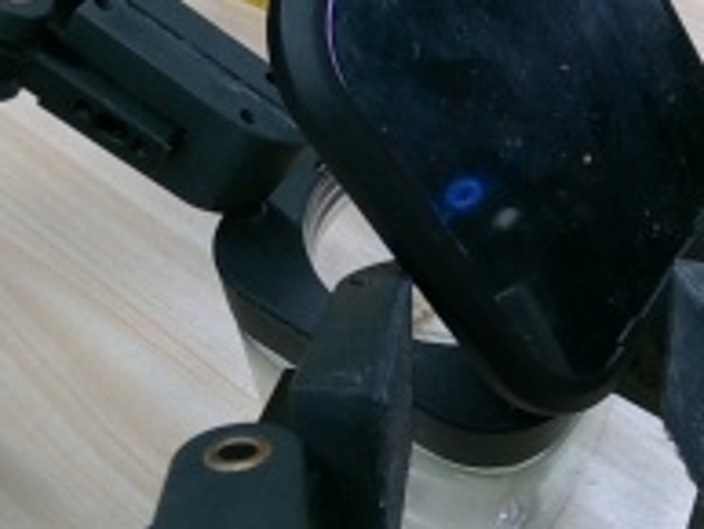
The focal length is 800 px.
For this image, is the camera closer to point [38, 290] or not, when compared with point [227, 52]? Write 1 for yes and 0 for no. 0
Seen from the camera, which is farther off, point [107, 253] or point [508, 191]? point [107, 253]
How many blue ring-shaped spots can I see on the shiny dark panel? One
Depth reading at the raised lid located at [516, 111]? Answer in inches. roughly 4.8 inches
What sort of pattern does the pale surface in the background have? Light wood grain
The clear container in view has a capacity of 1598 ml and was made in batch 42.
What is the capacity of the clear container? The clear container has a capacity of 1598 ml.
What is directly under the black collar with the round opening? A clear container
